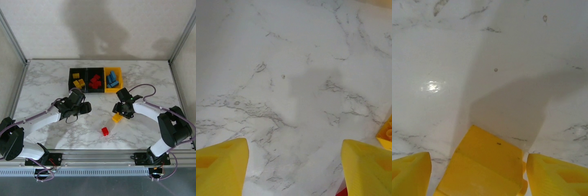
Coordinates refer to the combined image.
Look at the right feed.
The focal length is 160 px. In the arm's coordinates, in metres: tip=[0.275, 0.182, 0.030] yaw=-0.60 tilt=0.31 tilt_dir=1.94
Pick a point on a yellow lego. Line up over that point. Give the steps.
Yellow lego: at (486, 163)
Where the gripper would land: (479, 161)
Gap right in the picture: about 0.007 m
Gap up in the picture: about 0.006 m
Picture right, in the arm's axes = (cos(yaw), sin(yaw)) = (cos(-0.60), sin(-0.60)) = (0.825, -0.565)
Picture up, in the arm's axes = (-sin(yaw), cos(yaw)) = (0.565, 0.825)
Move = gap right * picture right + gap up * picture up = 0.007 * (0.825, -0.565) + 0.006 * (0.565, 0.825) = (0.009, 0.001) m
New position = tip + move = (0.275, 0.182) + (0.009, 0.001) = (0.284, 0.183) m
Length of the move = sqrt(0.009^2 + 0.001^2) = 0.009 m
Already lined up (within 0.02 m)? 0.009 < 0.02, so yes
